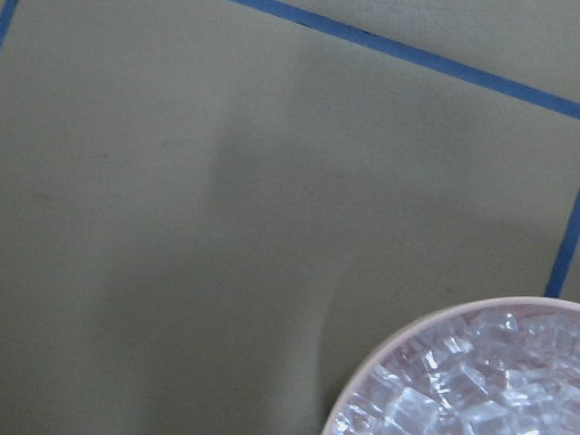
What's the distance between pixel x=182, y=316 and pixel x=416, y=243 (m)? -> approximately 0.156 m
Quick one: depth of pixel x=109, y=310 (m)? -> approximately 0.340 m
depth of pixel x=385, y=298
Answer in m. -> approximately 0.337 m
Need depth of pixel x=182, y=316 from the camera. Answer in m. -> approximately 0.340 m
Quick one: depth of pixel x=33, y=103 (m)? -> approximately 0.339 m
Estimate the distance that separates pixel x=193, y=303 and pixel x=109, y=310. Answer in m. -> approximately 0.054 m
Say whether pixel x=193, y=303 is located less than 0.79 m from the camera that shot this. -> yes
